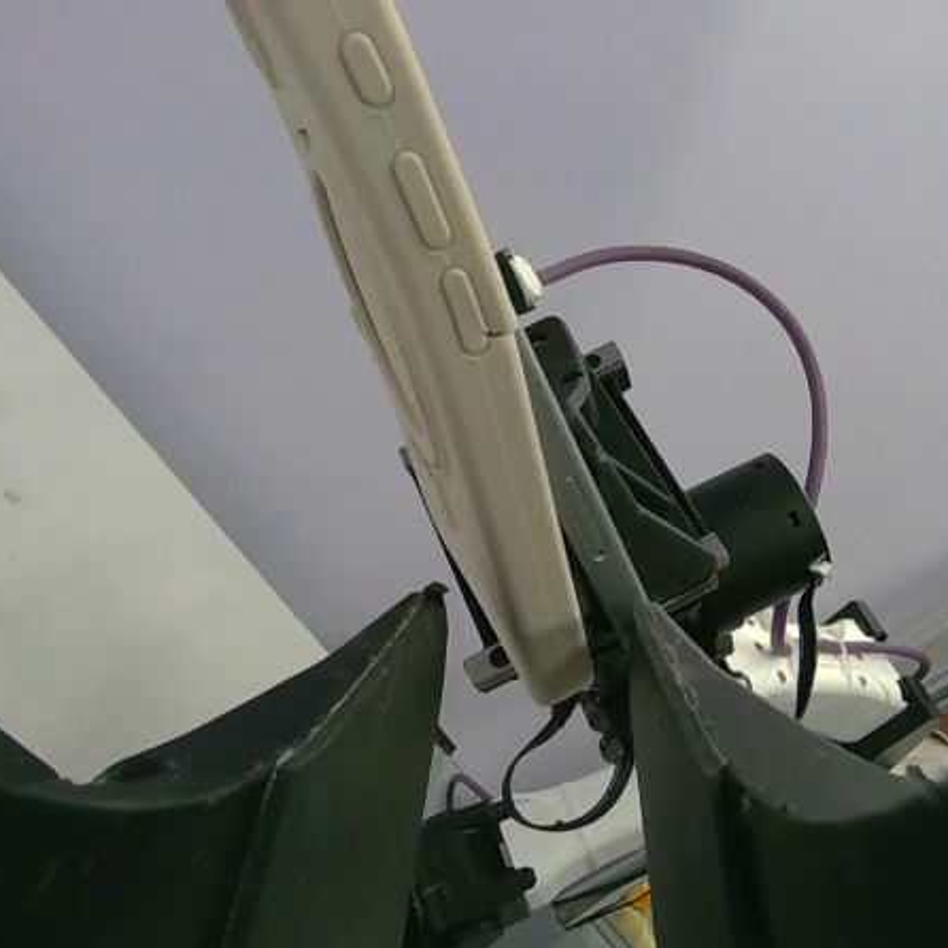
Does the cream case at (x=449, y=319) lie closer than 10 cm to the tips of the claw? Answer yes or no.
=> yes
